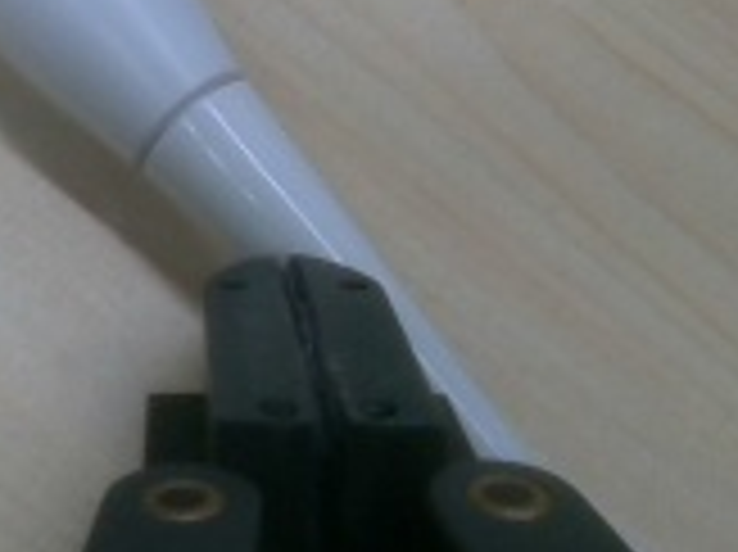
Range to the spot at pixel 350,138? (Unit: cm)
about 13.6 centimeters
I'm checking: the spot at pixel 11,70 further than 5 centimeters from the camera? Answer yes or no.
yes
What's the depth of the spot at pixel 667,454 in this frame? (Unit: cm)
about 13.8 centimeters
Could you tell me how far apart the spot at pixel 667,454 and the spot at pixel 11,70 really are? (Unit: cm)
about 9.7 centimeters
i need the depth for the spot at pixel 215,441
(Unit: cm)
about 7.5 centimeters
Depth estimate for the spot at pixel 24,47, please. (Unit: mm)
about 95 millimeters
